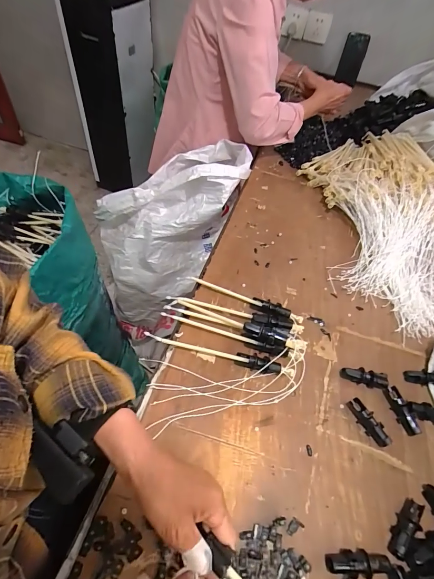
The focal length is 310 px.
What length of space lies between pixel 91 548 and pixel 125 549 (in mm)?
34

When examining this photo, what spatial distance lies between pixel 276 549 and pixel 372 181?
2.218 ft

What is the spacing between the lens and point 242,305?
1.745 ft

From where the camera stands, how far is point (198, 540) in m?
0.256

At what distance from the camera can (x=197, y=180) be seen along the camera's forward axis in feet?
2.161

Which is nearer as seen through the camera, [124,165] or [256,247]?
[256,247]

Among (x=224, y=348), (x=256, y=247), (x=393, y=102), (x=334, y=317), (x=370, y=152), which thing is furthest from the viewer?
(x=393, y=102)

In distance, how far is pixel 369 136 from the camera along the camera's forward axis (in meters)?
0.862

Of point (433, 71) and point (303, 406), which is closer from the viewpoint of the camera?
point (303, 406)

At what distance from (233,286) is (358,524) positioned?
36.6 cm

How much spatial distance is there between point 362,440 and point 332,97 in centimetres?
81.9

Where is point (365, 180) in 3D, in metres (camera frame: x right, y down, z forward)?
(0.317, -0.233, 0.665)

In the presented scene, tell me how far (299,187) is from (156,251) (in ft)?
1.276

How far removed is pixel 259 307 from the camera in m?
0.528

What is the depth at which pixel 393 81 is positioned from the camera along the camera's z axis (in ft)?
3.401

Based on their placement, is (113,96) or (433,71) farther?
(113,96)

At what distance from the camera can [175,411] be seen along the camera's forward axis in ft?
1.364

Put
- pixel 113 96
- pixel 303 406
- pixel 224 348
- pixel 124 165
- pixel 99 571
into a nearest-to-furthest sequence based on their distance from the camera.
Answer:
pixel 99 571 → pixel 303 406 → pixel 224 348 → pixel 113 96 → pixel 124 165

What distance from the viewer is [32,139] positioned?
180.8cm

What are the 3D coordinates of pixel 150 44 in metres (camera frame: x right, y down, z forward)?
(-0.245, -0.901, 1.144)

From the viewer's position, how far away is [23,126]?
1722 mm

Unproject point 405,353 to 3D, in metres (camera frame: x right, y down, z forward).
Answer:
(0.315, 0.106, 0.520)

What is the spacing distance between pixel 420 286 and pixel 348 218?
21.8 cm
